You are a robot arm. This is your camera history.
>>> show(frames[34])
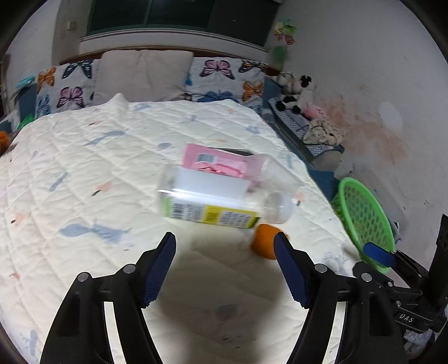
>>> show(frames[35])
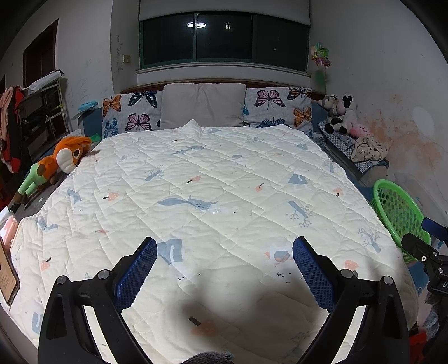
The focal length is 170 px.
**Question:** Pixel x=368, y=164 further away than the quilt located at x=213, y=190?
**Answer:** yes

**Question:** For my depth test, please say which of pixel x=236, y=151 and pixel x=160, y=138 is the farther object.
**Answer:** pixel x=160, y=138

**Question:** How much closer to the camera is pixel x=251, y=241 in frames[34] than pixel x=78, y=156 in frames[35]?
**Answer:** 0.186 meters

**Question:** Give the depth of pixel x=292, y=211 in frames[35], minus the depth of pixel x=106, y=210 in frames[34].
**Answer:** 0.095 meters

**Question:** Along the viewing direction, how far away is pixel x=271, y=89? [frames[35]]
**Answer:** 1.033 meters

